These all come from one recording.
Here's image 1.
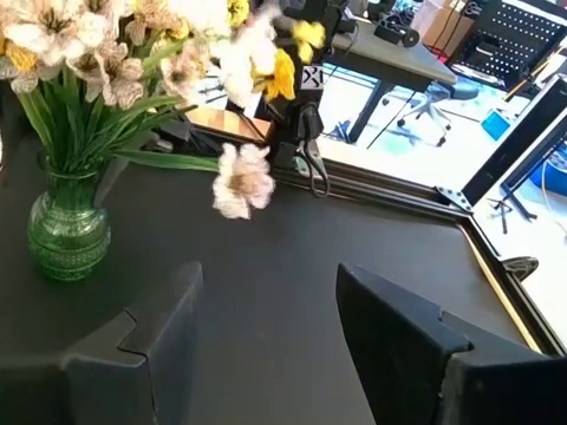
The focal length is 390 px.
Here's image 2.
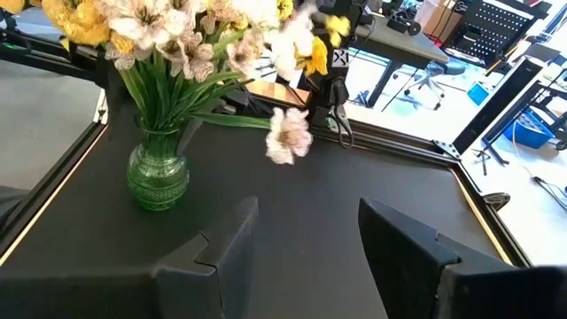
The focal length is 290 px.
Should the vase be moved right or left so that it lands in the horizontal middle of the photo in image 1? right
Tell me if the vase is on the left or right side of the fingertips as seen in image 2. left
